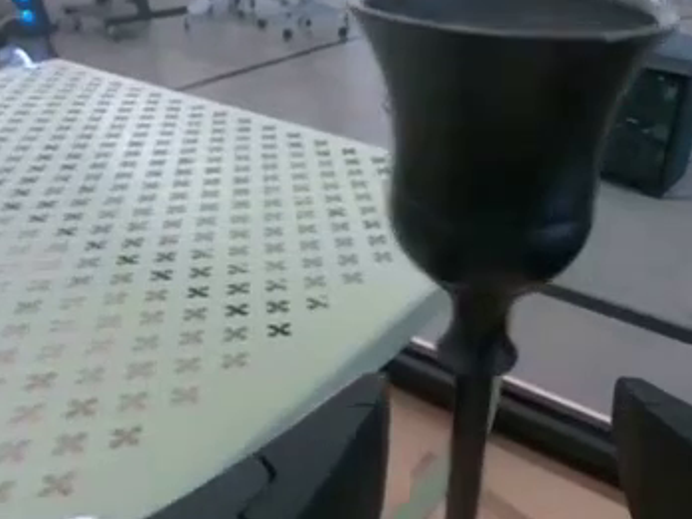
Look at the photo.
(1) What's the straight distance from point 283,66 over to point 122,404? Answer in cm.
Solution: It comes to 392.2 centimetres.
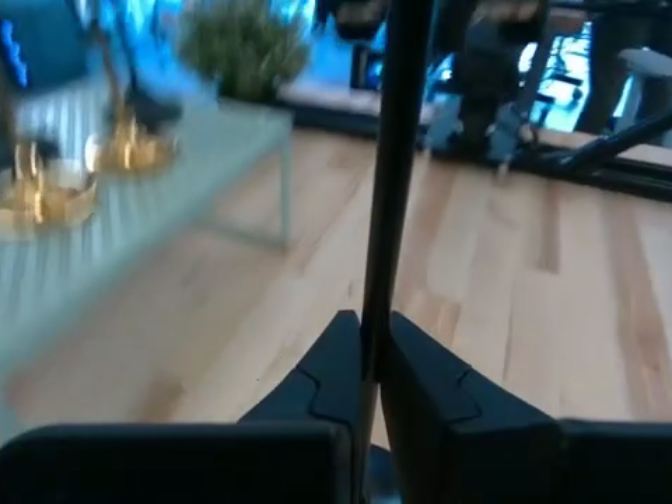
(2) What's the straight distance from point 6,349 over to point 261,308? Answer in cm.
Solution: It comes to 22.7 centimetres.
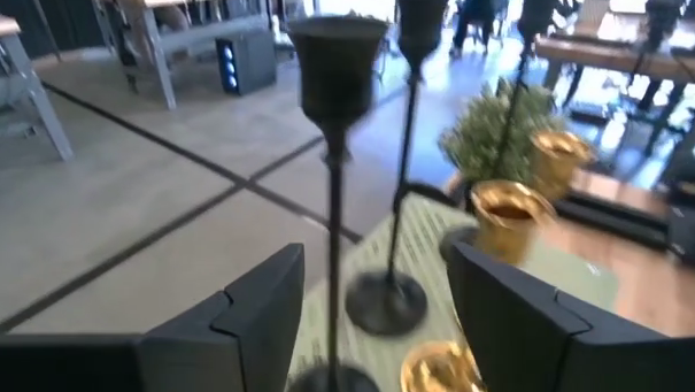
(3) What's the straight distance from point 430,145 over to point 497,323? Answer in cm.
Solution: It comes to 254.2 centimetres.
